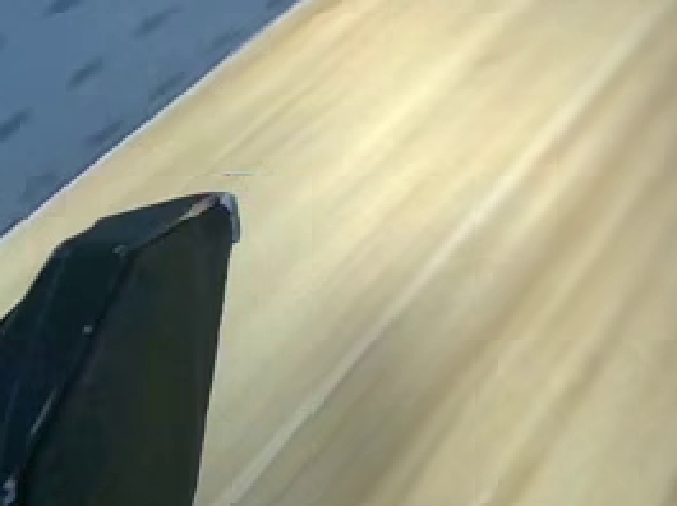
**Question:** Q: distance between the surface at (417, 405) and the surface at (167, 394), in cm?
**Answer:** ~17.1 cm

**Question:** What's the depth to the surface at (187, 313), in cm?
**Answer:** ~9.5 cm

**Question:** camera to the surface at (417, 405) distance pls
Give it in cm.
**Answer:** ~25.4 cm

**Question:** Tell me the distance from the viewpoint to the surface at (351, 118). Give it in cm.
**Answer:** ~30.7 cm

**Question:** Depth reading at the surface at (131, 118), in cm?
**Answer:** ~30.4 cm

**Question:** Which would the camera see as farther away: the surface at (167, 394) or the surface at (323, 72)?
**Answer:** The surface at (323, 72)

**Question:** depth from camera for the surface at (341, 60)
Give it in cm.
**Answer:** ~32.2 cm

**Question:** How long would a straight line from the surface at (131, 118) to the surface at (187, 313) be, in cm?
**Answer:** ~21.9 cm

